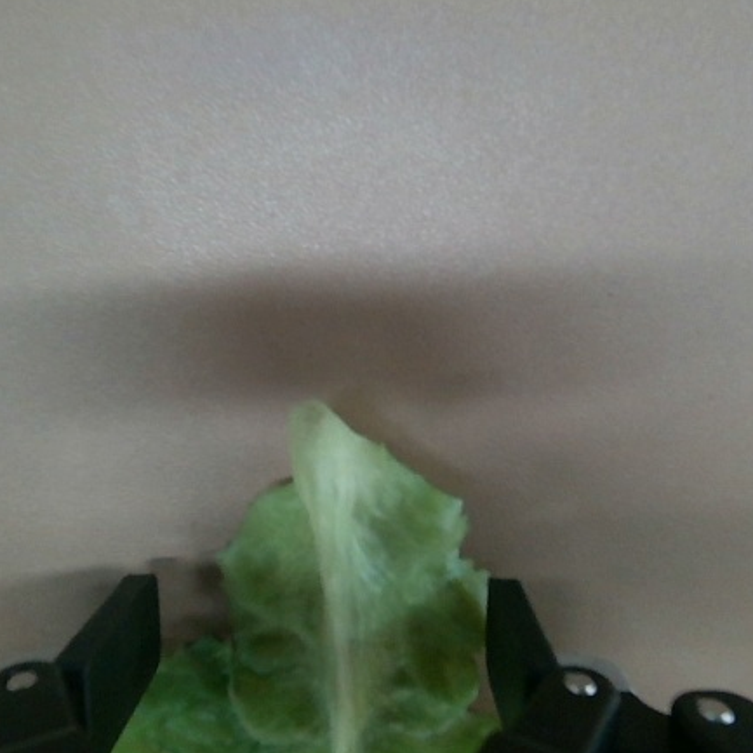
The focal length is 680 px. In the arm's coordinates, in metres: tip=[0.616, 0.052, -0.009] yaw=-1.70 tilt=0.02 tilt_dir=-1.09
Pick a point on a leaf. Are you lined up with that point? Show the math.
Leaf: at (336, 637)
Spot straight below the gripper: (328, 604)
Offset right in the image ≈ 0.003 m
Offset up in the image ≈ 0.002 m
Image right, in the arm's axes = (cos(yaw), sin(yaw)) = (cos(-1.70), sin(-1.70)) = (-0.129, -0.992)
Image up, in the arm's axes = (-sin(yaw), cos(yaw)) = (0.992, -0.129)
Move = offset right × image right + offset up × image up = 0.003 × (-0.129, -0.992) + 0.002 × (0.992, -0.129) = (0.002, -0.003) m
New position = tip + move = (0.616, 0.052) + (0.002, -0.003) = (0.618, 0.049) m
Distance to move = √(0.002² + (-0.003)²) = 0.004 m
Lined up (within 0.02 m)? 0.004 < 0.02, so yes
